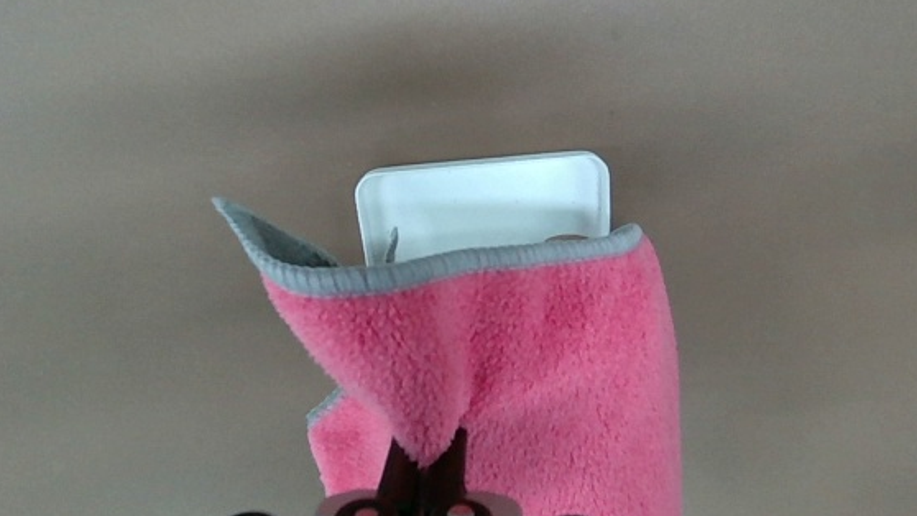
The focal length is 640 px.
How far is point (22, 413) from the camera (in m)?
0.31
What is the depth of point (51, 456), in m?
0.32
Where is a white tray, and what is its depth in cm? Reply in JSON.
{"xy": [498, 201], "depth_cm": 26.8}
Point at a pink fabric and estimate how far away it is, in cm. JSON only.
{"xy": [549, 357], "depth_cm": 15.8}
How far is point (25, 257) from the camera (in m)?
0.28
